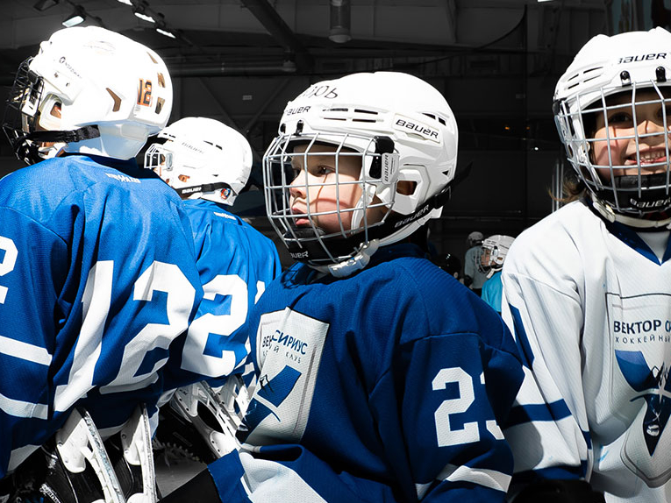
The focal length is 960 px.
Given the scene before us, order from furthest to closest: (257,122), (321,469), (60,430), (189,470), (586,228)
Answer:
(257,122), (189,470), (60,430), (586,228), (321,469)

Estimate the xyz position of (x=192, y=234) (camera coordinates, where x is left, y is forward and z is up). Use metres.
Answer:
(0.42, 2.81, 0.05)

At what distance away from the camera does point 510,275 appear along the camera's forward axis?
5.93 feet

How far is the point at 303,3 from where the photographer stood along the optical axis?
17321 mm

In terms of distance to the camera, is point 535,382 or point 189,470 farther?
point 189,470

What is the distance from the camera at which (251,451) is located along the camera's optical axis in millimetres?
1592

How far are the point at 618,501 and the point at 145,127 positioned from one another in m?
1.40

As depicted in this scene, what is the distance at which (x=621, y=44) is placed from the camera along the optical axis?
1.73 meters

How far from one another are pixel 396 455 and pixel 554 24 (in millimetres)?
11162

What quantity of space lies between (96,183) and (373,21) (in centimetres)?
1528

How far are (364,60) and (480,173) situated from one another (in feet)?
13.2

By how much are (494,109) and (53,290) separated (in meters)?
14.4

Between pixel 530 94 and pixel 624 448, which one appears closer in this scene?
pixel 624 448

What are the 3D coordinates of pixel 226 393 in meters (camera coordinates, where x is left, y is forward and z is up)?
(0.32, 2.77, -0.42)

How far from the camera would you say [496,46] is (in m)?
16.0

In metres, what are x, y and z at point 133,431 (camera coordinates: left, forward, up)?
(0.49, 2.28, -0.44)

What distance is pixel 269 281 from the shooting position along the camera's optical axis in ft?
10.0

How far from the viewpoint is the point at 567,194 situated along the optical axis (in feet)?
6.47

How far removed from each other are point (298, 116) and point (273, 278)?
1558 millimetres

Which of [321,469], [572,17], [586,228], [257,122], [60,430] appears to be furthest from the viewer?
[257,122]

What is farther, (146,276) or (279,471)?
(146,276)

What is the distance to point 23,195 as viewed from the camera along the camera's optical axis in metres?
2.04

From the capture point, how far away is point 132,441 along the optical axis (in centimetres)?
228
